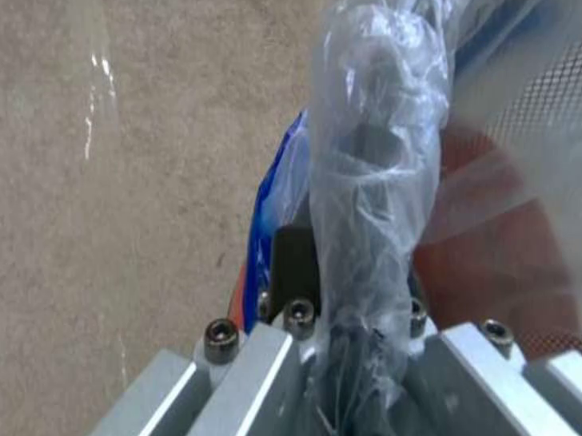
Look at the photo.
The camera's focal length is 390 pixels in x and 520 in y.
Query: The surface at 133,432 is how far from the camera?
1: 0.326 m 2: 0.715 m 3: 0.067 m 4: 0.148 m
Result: 3
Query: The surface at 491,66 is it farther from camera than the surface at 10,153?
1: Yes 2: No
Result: 2
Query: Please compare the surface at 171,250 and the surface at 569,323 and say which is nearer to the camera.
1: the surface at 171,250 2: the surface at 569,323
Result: 2
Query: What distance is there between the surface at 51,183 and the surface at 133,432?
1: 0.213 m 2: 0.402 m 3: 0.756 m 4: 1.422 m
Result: 2
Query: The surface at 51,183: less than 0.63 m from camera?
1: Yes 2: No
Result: 1
